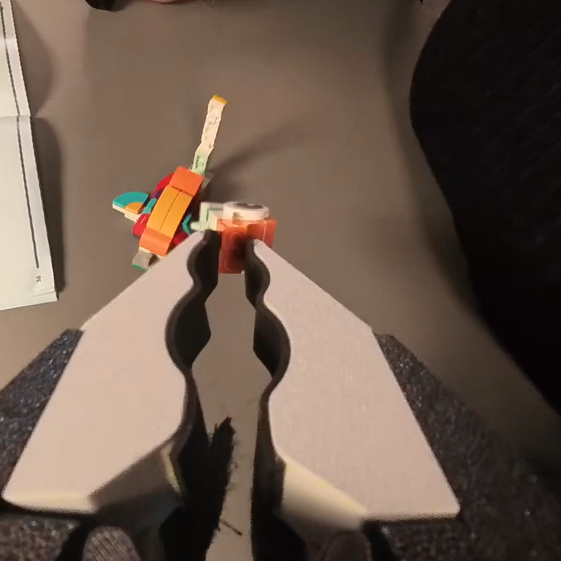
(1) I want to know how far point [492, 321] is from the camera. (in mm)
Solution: 313
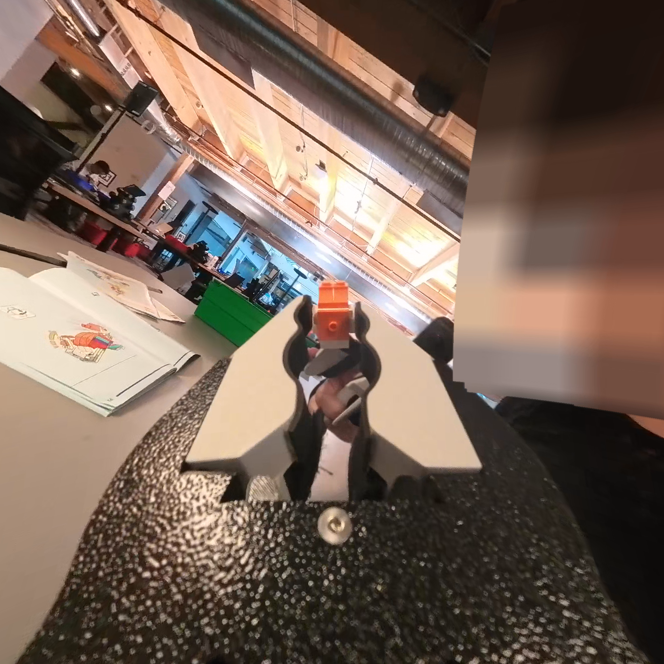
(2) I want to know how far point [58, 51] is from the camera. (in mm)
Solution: 4753
